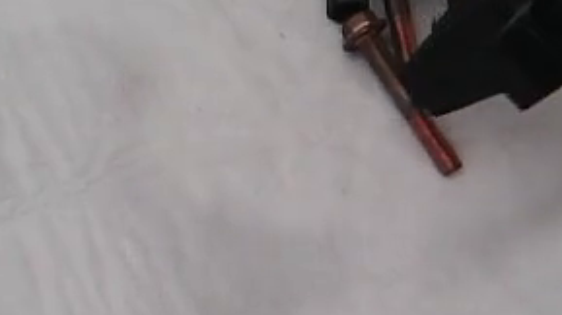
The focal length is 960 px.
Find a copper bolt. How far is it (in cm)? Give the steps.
Pixel: (362, 28)
Edge pixels: (351, 17), (461, 163)
Size in the image = sqrt((461 - 351)^2 + (163 - 17)^2) = 183 px
Actual size ≈ 7.2 cm
Distance from the camera = focal length * actual size / size in the image = 960 * 7.2 / 183 = 37.8 cm
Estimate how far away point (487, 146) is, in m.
0.39
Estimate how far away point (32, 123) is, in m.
0.36
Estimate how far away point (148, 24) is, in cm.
38.3
